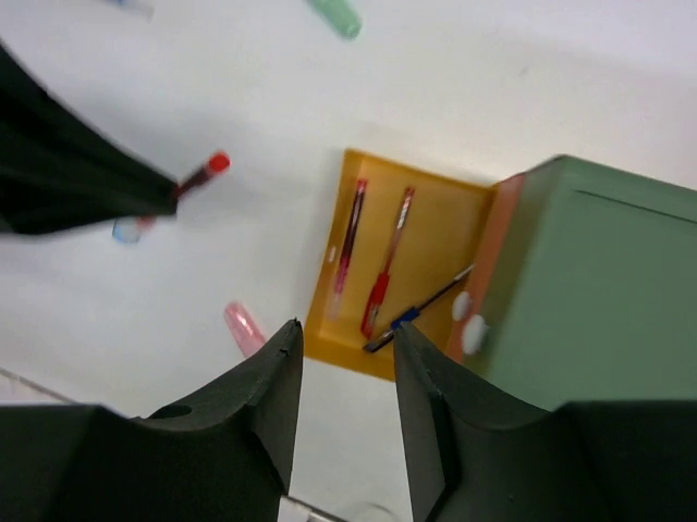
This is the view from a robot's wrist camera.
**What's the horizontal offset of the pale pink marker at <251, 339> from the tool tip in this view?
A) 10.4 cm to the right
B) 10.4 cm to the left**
B) 10.4 cm to the left

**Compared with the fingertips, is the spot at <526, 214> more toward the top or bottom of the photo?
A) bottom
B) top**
B) top

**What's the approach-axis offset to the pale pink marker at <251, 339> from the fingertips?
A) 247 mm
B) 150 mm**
B) 150 mm

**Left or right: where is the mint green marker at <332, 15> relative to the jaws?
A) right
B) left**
B) left

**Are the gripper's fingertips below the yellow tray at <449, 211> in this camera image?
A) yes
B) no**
A) yes

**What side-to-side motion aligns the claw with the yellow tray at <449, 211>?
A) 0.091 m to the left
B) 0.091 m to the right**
B) 0.091 m to the right

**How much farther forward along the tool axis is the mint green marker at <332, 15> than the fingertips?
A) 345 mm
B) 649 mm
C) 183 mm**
A) 345 mm

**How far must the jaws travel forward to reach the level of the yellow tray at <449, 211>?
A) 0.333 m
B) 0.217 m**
B) 0.217 m

